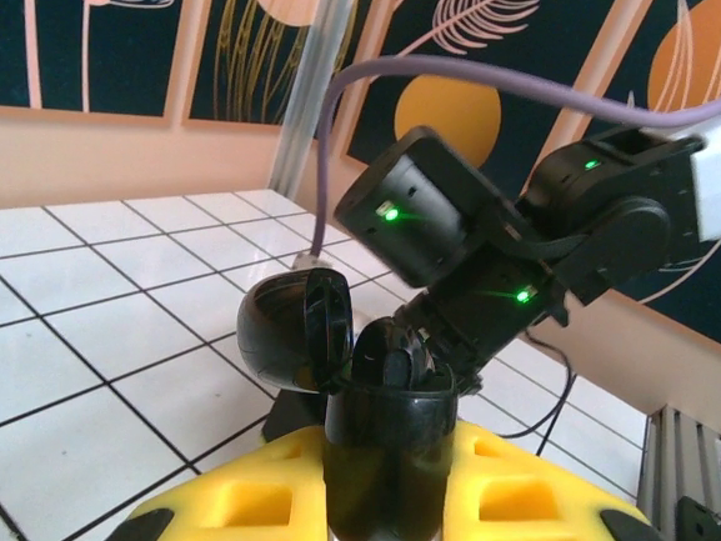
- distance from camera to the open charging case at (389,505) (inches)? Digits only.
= 2.8
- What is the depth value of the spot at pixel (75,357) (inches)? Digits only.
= 15.7
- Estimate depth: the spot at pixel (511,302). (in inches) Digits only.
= 10.2
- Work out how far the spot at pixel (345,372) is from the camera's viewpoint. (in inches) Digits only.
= 3.0
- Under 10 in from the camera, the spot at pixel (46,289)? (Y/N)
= N
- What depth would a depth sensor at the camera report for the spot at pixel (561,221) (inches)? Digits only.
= 9.4
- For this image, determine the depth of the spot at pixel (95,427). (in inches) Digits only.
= 13.7
